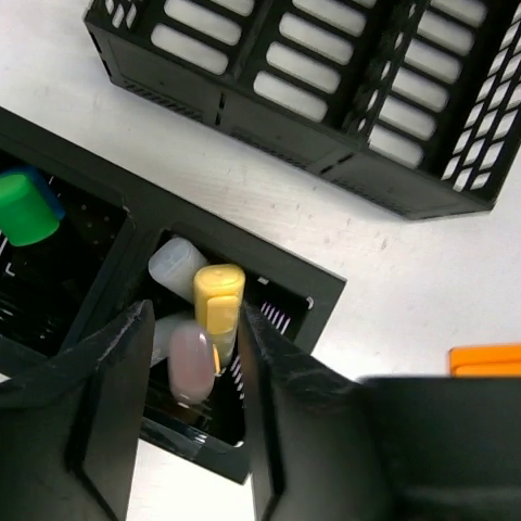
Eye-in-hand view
Reading the image line by line, starting at the top like a page of text, which of the green-capped marker at [18, 206] or the blurred pink-capped marker at [190, 367] comes earlier?
the green-capped marker
Is the pixel column number of the green-capped marker at [18, 206] lower than that of the image's centre column?
yes
Swinging the camera to the right, is the holder at [142, 206] lost from view later or earlier than the middle of the current shot?
earlier
Swinging the camera to the right, is the holder at [142, 206] lost from view earlier or later than the middle of the current shot?
earlier
Which would be the incorrect pick if the instruction was 'take the one on the left in this view', the green-capped marker at [18, 206] or the yellow marker at [218, 295]?
the yellow marker
